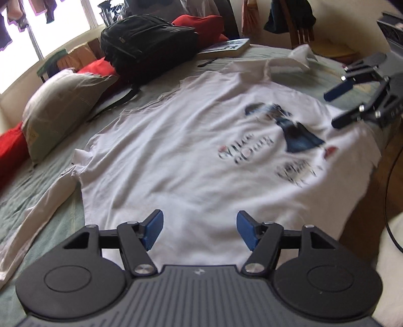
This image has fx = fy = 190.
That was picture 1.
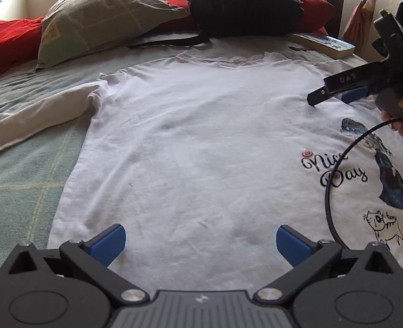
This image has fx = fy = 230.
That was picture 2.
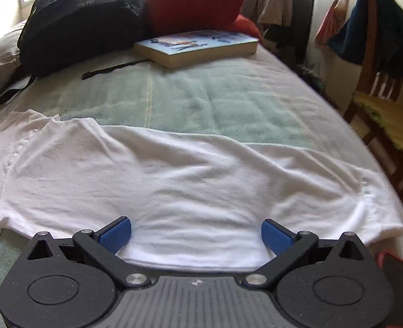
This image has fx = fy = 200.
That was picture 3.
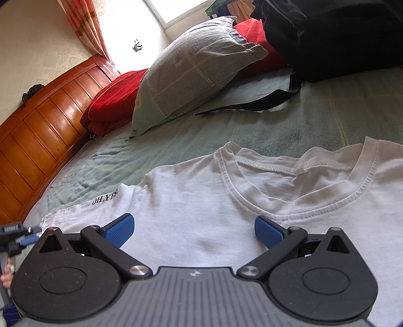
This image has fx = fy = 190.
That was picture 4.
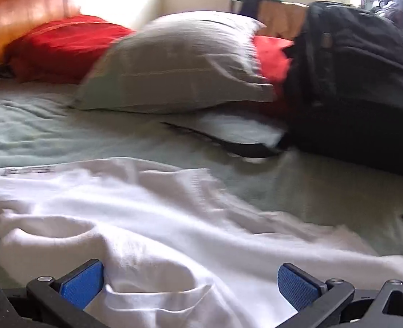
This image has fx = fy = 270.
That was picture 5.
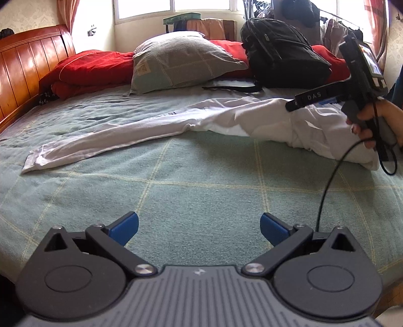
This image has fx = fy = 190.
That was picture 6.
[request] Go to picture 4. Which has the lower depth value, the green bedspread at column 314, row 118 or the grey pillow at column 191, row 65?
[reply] green bedspread
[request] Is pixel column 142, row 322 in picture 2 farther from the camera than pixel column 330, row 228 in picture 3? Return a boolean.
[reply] false
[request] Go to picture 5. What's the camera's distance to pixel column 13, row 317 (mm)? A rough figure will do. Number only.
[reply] 53
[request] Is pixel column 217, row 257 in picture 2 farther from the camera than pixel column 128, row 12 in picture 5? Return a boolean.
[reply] false
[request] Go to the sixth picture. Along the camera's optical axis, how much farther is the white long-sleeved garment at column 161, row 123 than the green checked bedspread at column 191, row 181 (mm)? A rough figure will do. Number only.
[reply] 101
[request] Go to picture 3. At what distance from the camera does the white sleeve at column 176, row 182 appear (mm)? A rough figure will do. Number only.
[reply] 169
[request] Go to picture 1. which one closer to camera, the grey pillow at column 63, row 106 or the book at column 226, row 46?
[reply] grey pillow
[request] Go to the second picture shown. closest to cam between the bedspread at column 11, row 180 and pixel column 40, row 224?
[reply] pixel column 40, row 224
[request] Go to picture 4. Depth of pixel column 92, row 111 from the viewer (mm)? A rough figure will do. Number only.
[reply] 846
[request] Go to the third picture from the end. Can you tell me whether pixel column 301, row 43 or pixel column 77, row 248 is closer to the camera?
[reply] pixel column 77, row 248
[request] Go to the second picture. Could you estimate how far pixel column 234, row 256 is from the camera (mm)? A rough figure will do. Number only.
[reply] 146
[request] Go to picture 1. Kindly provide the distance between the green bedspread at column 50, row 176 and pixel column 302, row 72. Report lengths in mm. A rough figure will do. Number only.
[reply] 738
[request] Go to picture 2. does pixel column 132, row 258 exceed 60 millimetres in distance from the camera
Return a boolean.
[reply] true
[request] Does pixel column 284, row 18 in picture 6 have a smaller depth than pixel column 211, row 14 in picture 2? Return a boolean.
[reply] false
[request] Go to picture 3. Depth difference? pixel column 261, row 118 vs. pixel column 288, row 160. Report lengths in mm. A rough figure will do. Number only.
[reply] 53
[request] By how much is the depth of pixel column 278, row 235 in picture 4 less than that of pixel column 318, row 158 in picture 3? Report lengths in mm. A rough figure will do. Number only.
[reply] 97
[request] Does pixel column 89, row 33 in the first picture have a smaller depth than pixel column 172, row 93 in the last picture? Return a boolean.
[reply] false
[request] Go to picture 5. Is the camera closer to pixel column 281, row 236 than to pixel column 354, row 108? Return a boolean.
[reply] true
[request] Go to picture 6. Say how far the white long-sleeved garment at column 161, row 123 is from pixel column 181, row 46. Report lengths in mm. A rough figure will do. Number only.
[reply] 493
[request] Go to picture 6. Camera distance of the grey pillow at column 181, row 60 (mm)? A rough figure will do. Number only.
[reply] 622
